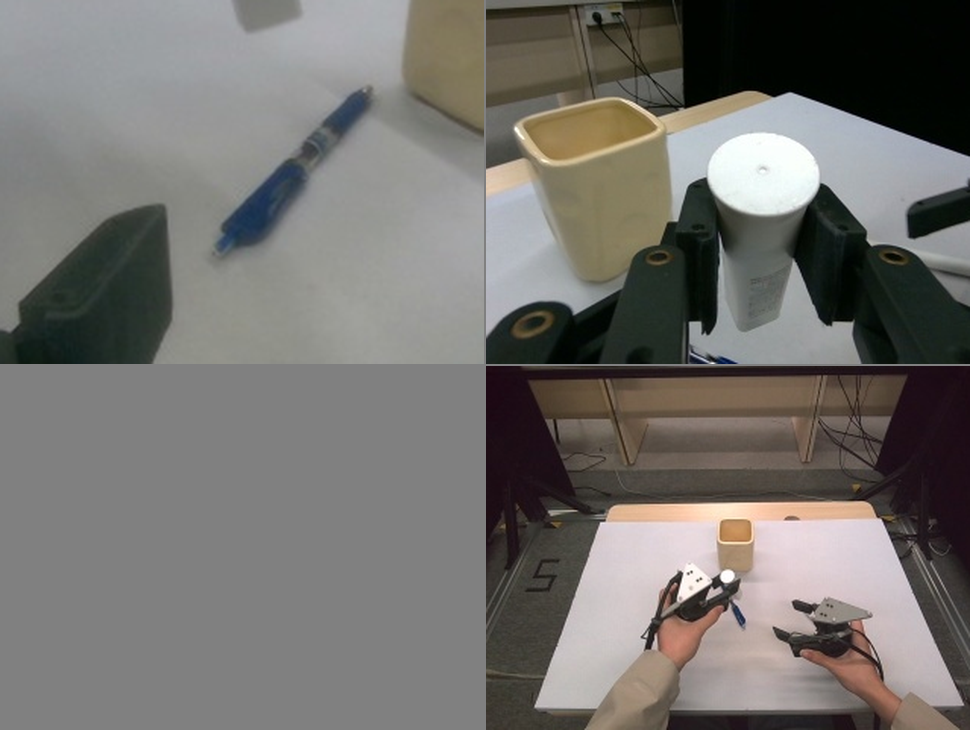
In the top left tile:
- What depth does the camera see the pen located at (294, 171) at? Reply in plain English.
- As far as I can tell, the pen located at (294, 171) is 9.1 inches from the camera.
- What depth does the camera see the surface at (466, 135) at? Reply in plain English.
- As far as I can tell, the surface at (466, 135) is 10.3 inches from the camera.
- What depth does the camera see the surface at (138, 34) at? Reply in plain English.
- As far as I can tell, the surface at (138, 34) is 14.6 inches from the camera.
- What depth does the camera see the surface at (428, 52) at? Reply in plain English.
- As far as I can tell, the surface at (428, 52) is 10.4 inches from the camera.
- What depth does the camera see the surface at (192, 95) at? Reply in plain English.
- As far as I can tell, the surface at (192, 95) is 12.0 inches from the camera.
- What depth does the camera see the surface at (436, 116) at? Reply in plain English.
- As far as I can tell, the surface at (436, 116) is 10.9 inches from the camera.
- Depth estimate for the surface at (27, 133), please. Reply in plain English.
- The camera is separated from the surface at (27, 133) by 11.1 inches.
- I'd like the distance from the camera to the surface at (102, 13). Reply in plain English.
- In camera coordinates, the surface at (102, 13) has a depth of 15.9 inches.
